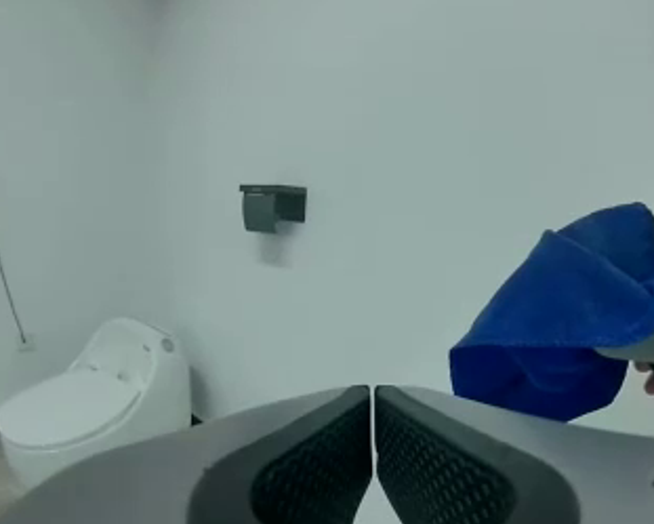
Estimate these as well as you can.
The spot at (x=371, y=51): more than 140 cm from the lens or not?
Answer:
no
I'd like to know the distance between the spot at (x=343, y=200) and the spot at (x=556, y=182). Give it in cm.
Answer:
50.4 cm
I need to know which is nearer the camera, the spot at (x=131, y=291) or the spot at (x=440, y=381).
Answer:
the spot at (x=440, y=381)
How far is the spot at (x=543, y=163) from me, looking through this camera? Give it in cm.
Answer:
52.1 cm
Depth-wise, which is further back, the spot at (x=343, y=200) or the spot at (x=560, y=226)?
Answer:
the spot at (x=343, y=200)
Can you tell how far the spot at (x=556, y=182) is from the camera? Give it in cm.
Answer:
51.2 cm
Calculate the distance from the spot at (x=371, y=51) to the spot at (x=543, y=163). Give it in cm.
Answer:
51.8 cm
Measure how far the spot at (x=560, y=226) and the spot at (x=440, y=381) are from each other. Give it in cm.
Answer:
44.8 cm
